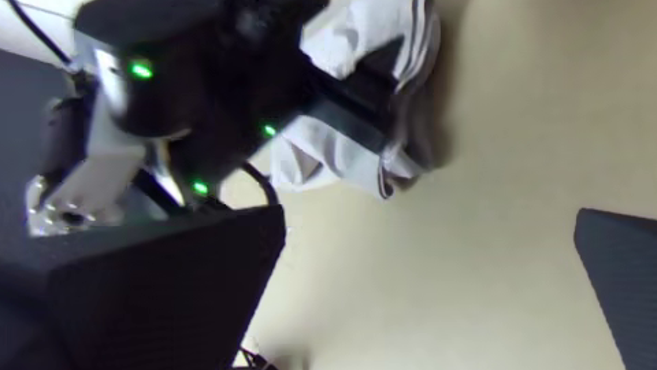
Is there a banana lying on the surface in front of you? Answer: No, there isn't one.
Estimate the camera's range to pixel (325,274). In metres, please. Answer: 0.553 metres
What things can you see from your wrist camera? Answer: I can see a black robot arm with green lights, a crumpled white and grey cloth with dark stripes, a pale tan surface, some cables and dark gripper fingers at the edges.
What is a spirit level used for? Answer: A spirit level is used to check whether a surface is perfectly horizontal or vertical.
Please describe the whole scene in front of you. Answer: A black robot arm with glowing green lights reaches over a crumpled white and grey cloth on a pale tan surface. Dark gripper fingers show at the left and right edges, and much of the surface is bare. The picture is somewhat blurry.
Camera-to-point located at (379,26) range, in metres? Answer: 0.444 metres
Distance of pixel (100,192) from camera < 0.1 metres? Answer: No
